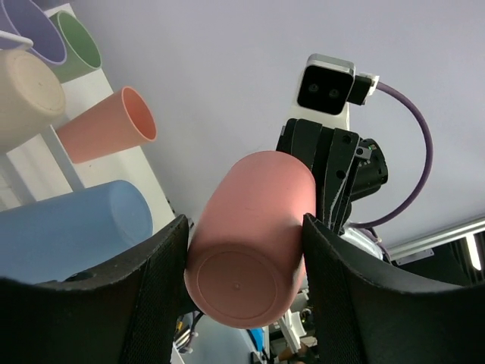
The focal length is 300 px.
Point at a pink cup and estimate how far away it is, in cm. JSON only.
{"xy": [245, 272], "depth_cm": 13.1}
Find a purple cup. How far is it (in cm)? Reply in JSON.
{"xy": [23, 18], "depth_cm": 33.7}
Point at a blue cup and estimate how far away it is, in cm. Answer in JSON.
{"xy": [54, 238], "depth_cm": 21.8}
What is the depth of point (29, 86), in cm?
21.2
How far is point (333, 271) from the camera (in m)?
0.09
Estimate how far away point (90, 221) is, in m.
0.22
